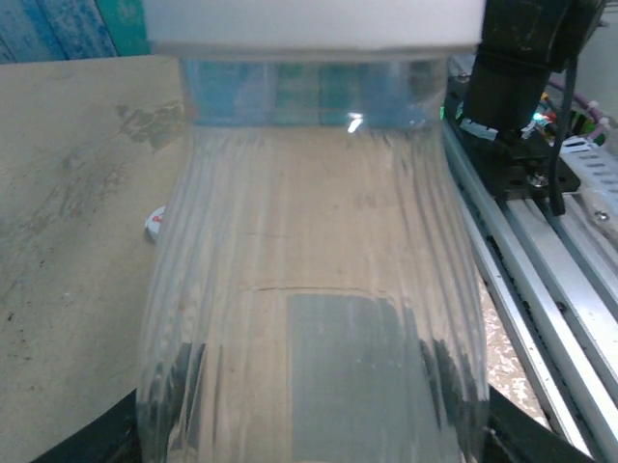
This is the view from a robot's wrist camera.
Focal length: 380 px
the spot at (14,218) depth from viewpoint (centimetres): 30.5
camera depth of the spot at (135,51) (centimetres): 58.2
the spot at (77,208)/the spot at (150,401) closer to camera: spot at (150,401)
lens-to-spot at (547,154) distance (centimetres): 31.3
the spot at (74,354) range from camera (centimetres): 22.1
